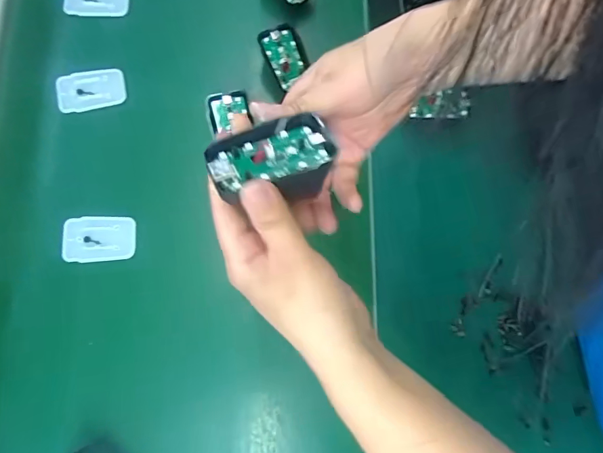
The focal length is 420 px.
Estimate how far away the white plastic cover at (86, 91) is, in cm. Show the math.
Endpoints: (56, 95), (125, 86)
Actual size ≈ 7.6 cm
Size in the image = √((125 - 56)² + (95 - 86)²) = 70 px
Distance from the camera = focal length · actual size / size in the image = 420 · 7.6 / 70 = 45.6 cm
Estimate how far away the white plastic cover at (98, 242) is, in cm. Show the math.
Endpoints: (62, 239), (136, 239)
Actual size ≈ 7.4 cm
Size in the image = 136 - 62 = 74 px
Distance from the camera = focal length · actual size / size in the image = 420 · 7.4 / 74 = 42.0 cm
